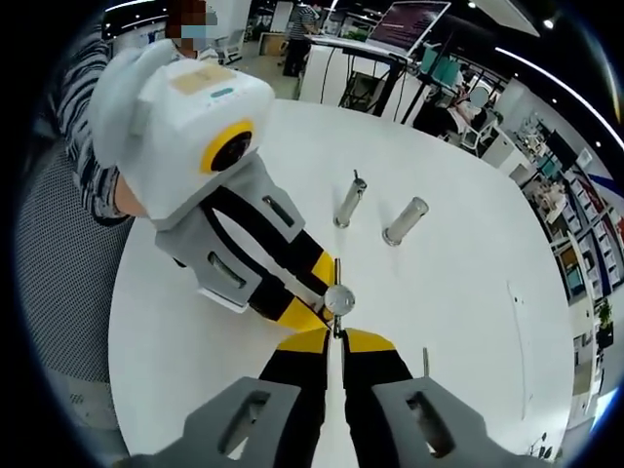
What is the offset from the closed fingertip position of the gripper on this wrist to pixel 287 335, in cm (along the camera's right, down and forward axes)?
(-3.5, 1.9, 3.2)

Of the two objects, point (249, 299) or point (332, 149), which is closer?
point (249, 299)

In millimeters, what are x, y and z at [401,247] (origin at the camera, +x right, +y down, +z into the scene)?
(92, 10, 236)

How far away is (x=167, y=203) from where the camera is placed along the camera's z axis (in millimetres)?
63

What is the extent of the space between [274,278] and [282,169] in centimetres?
18.4

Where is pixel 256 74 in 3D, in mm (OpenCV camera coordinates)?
(-1060, -2569, 2344)

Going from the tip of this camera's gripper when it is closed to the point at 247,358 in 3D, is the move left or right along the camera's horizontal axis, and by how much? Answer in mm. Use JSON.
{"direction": "left", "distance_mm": 67}

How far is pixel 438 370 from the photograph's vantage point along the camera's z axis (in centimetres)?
16.2

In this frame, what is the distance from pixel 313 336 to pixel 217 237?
74 millimetres

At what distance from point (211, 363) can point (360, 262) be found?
6.80 inches

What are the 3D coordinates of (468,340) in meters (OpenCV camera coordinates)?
(0.178, 0.126, 0.187)

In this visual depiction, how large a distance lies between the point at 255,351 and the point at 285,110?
0.413 m

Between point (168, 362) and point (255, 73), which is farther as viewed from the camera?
point (255, 73)

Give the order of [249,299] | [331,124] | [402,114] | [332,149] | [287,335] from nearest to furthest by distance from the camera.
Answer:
[249,299], [287,335], [332,149], [331,124], [402,114]

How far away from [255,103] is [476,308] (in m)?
0.314

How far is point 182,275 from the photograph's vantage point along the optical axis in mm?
159

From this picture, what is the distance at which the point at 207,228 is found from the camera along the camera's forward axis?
0.327ft

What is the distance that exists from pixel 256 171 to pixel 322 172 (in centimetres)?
16.2

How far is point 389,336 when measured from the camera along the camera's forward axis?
6.90 inches

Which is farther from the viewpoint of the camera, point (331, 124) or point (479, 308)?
point (331, 124)

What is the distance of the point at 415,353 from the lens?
0.170 metres

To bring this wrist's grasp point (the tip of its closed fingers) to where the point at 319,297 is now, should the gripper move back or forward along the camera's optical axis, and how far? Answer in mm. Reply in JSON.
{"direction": "forward", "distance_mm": 55}

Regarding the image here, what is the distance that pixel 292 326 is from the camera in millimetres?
119

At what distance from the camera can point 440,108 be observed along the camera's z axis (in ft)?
5.205

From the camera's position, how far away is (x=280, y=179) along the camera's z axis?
0.816 feet

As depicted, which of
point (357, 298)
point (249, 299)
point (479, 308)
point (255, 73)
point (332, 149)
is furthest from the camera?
point (255, 73)

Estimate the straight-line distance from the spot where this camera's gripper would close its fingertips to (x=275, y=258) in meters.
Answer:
0.063
